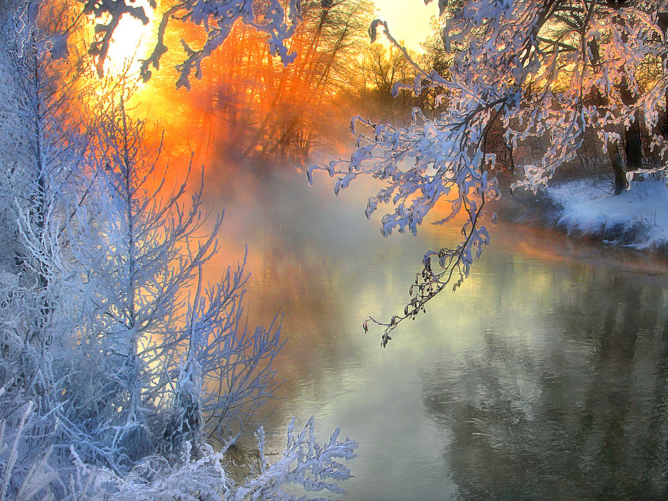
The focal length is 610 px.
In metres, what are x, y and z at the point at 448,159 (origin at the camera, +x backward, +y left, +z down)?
(-4.47, -0.86, -0.68)

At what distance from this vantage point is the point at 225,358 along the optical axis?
6.02 m

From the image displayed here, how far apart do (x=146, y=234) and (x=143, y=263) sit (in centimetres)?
27

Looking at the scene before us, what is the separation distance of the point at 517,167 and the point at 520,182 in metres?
21.5

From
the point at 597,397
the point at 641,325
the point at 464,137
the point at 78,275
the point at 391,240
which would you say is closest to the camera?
the point at 464,137

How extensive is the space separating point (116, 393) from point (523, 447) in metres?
3.97

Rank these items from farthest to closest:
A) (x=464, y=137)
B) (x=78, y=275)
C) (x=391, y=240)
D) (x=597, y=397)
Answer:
(x=391, y=240) > (x=597, y=397) > (x=78, y=275) > (x=464, y=137)

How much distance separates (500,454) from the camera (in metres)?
5.95

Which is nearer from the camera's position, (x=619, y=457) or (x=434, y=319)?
(x=619, y=457)

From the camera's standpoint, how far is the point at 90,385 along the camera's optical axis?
541cm

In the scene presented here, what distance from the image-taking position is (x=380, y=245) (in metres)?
20.1

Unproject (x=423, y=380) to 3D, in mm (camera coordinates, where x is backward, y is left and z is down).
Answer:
(-8130, -1204, 1757)

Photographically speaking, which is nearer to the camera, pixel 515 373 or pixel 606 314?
pixel 515 373

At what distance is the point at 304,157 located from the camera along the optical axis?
31899 mm

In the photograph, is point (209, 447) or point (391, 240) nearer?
point (209, 447)

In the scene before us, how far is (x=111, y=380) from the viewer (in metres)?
5.51

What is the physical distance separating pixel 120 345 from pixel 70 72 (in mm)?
3593

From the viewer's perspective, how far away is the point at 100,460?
5.23 metres

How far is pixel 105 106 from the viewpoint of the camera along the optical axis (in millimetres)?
6726

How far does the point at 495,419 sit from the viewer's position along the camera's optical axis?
680 cm

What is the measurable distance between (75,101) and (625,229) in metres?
16.4

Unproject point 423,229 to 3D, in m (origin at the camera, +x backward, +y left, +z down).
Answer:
(-23.81, -3.54, -0.82)

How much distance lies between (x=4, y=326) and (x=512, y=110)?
4.71 m
